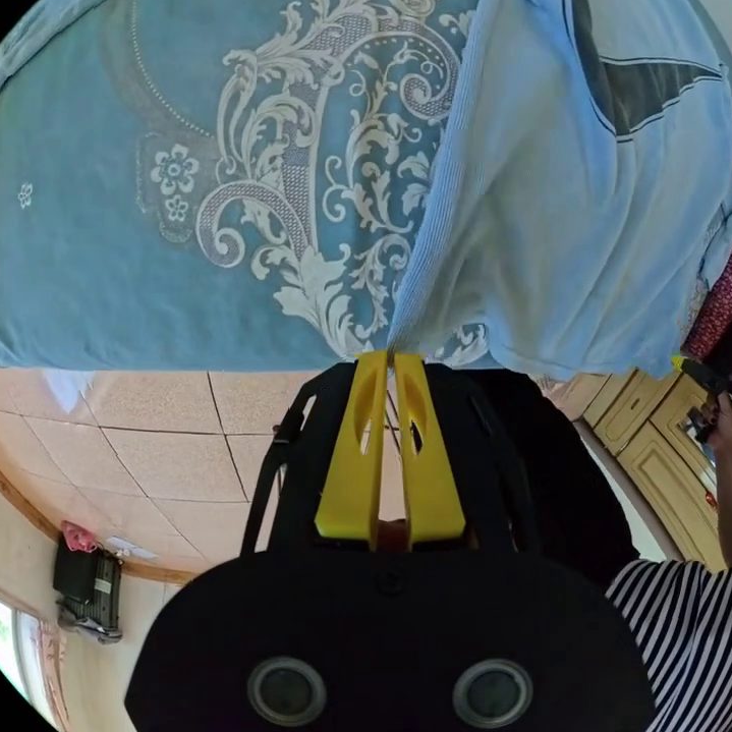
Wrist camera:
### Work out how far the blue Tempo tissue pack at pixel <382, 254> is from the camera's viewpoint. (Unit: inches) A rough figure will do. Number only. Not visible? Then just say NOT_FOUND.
NOT_FOUND

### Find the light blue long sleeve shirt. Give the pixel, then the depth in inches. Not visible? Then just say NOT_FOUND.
<551, 205>, 8 inches

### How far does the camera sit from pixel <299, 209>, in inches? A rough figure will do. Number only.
8

